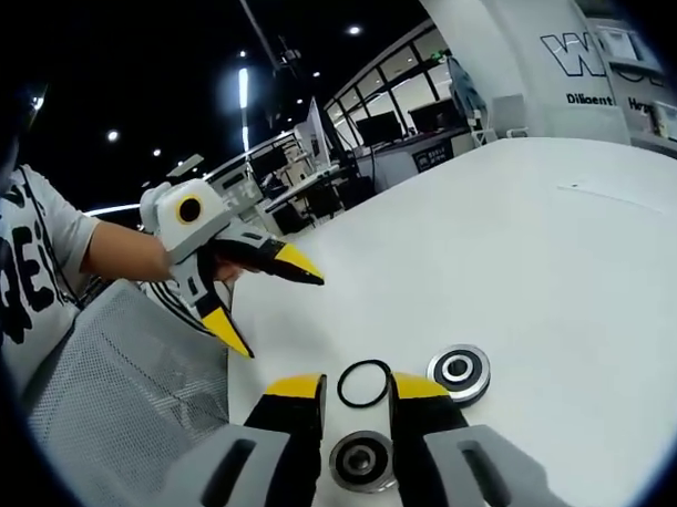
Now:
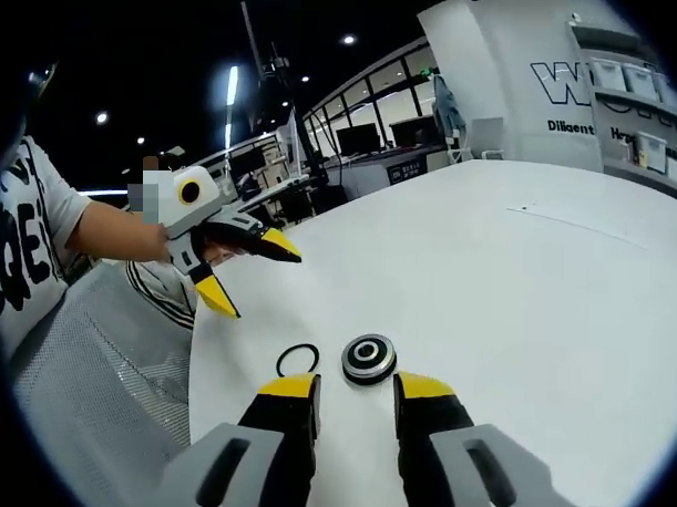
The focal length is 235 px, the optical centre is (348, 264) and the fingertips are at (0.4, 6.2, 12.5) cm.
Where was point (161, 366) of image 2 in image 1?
[195, 386]
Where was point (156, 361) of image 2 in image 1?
[190, 381]
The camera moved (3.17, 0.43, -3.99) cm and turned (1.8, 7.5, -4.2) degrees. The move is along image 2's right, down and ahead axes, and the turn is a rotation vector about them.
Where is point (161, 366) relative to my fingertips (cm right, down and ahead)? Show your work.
In image 1: (195, 386)
Lens distortion: too large to triangulate
Depth: about 20.3 cm
Right of the camera: about -23.4 cm
Down from the camera: about 12.9 cm
Offset = (right, down, depth) - fingertips = (-23.4, 12.9, 20.3) - (0.4, 6.2, 12.5) = (-23.8, 6.7, 7.8) cm
Would closing now pinch that exact spot? no
